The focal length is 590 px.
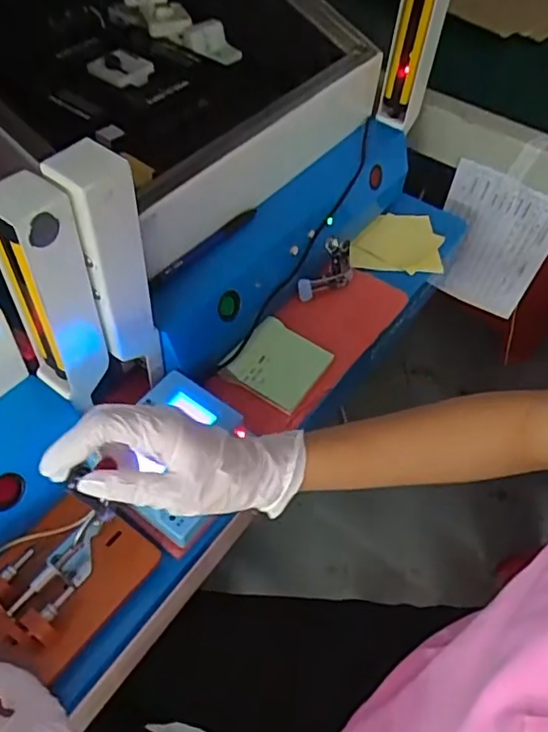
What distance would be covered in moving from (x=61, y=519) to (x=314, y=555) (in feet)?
2.26

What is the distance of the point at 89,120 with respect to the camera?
53.5cm

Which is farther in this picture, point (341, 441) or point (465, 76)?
point (465, 76)

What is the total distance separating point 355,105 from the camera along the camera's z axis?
0.64m

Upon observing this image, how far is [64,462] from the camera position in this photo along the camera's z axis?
1.146 feet

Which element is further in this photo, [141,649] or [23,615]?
[141,649]

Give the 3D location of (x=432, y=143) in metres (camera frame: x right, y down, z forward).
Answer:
(0.189, -0.264, 0.701)

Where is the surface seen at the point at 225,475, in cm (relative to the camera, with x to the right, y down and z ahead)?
(-3.0, 6.8, 36.5)

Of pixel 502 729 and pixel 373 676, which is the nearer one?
pixel 502 729

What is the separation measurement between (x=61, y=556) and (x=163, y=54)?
51.0cm

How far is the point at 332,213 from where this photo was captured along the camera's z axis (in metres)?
0.63

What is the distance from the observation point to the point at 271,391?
1.704 ft

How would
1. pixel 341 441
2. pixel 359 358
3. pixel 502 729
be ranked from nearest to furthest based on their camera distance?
pixel 502 729 < pixel 341 441 < pixel 359 358

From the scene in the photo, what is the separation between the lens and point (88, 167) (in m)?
0.33

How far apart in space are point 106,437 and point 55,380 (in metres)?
0.11

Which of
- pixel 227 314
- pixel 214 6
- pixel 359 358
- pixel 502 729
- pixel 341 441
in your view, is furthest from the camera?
pixel 214 6

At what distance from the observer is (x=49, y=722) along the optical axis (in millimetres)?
330

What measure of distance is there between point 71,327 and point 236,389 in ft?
0.49

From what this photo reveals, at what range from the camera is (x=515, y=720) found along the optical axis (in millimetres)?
240

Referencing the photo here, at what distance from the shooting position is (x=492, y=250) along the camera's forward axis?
29.71 inches

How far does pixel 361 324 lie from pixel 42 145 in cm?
31.8

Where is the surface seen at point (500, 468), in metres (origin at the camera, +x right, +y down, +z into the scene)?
(0.165, 0.075, 0.428)

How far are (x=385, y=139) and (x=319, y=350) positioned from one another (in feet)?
0.87
